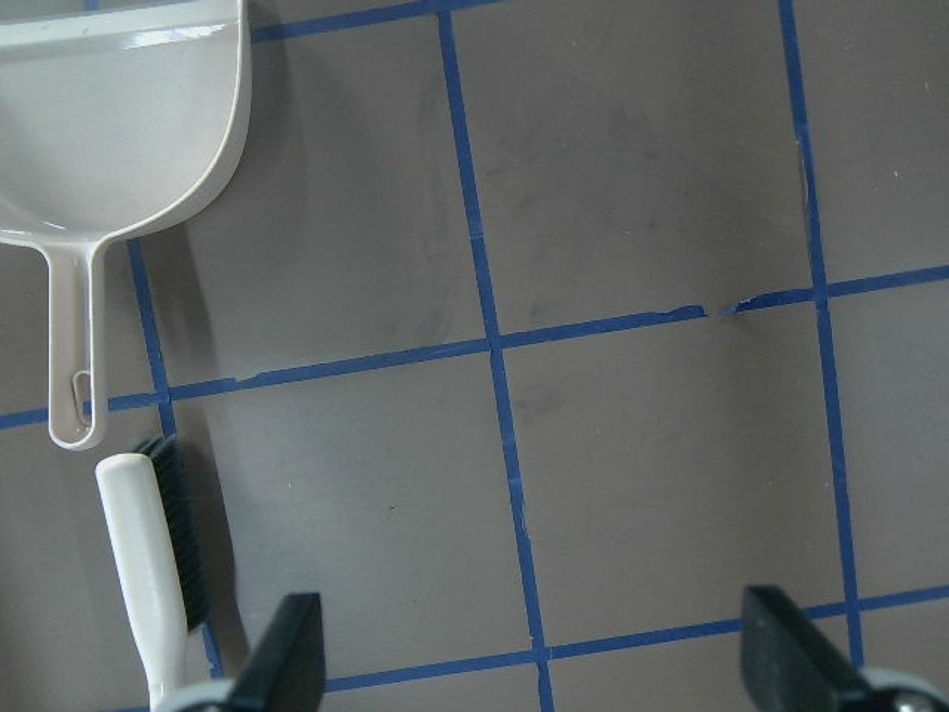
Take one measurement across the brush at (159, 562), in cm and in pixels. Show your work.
Physical size ≈ 15.9 cm
Opposite edges: (134, 448), (185, 674)
Size in the image = √((185 − 134)² + (674 − 448)²) = 232 px
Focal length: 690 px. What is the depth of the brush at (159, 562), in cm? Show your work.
Depth = focal length × physical size ÷ size in the image = 690 × 15.9 ÷ 232 = 47.3 cm
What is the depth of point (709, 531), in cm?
51.2
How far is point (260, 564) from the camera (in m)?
0.514
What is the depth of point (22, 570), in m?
0.514
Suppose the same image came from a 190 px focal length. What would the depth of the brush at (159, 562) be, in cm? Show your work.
Depth = focal length × physical size ÷ size in the image = 190 × 15.9 ÷ 232 = 13.0 cm
